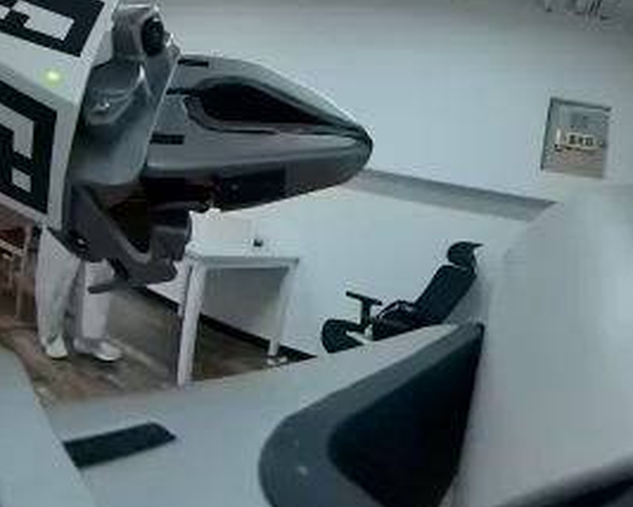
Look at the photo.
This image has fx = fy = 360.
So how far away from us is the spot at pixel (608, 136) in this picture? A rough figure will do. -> 1.73 meters
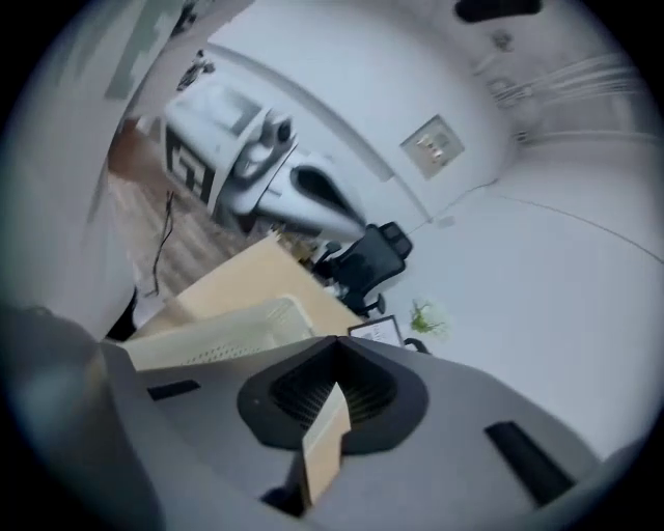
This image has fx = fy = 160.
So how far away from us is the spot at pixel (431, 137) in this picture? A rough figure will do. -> 1.16 meters
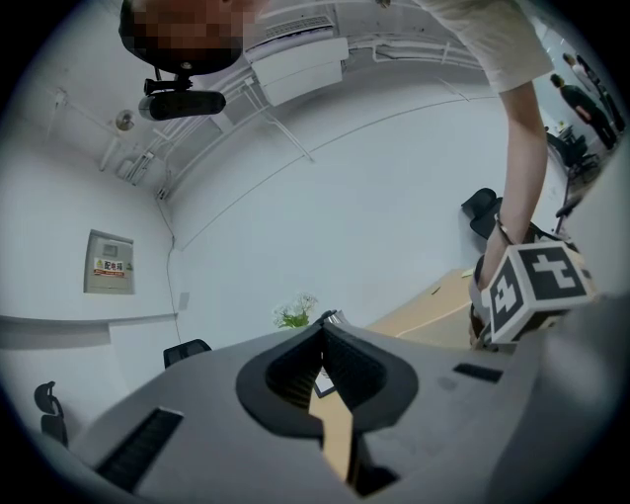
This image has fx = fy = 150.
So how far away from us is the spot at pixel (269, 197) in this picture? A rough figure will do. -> 1.15 meters
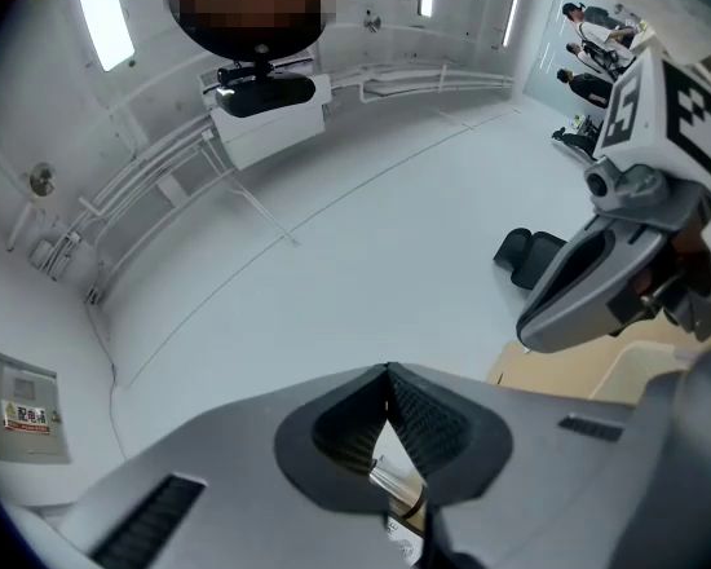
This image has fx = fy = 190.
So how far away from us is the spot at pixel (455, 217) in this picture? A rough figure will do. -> 1.14 meters
